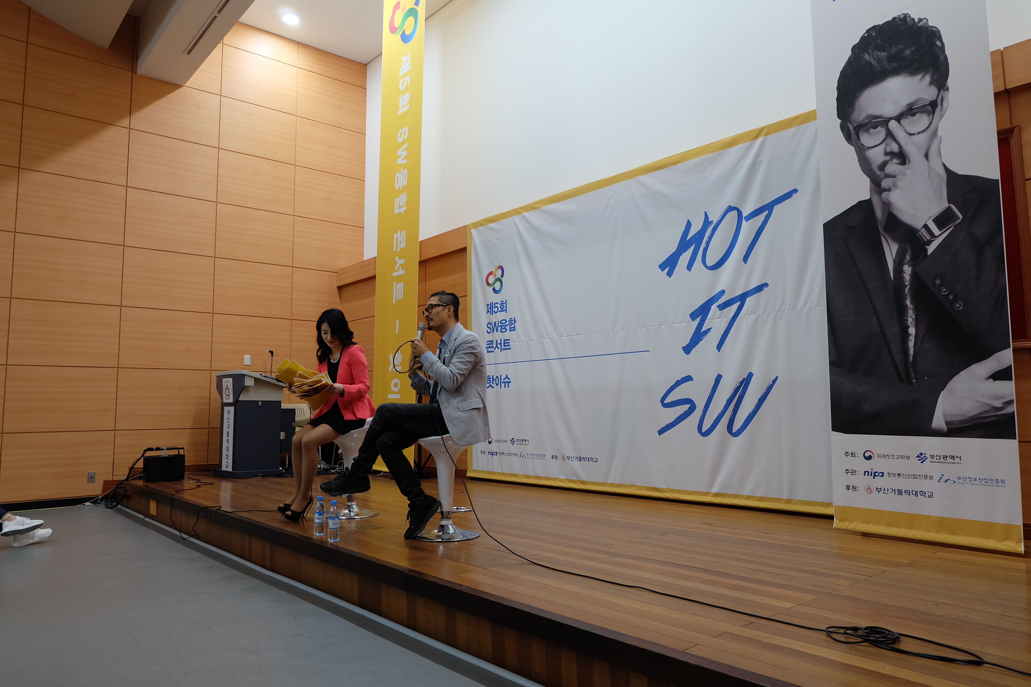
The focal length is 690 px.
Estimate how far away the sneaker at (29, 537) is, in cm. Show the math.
Edge pixels: (12, 543), (52, 531)
Real size across the view ≈ 31.3 cm
Apparent size = √((52 − 12)² + (543 − 531)²) = 42 px
Depth = focal length × real size / apparent size = 690 × 31.3 / 42 = 514.2 cm
